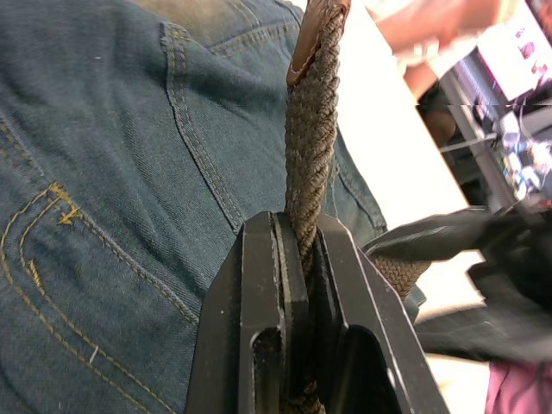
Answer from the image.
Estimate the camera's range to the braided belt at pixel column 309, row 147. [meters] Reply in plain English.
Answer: In this image, the depth of the braided belt at pixel column 309, row 147 is roughly 0.075 m.
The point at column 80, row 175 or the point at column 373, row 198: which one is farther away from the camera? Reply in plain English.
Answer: When the point at column 80, row 175 and the point at column 373, row 198 are compared by camera distance, the farther is the point at column 373, row 198.
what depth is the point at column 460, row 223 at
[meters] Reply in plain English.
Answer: From the lens, the point at column 460, row 223 is about 0.163 m away.
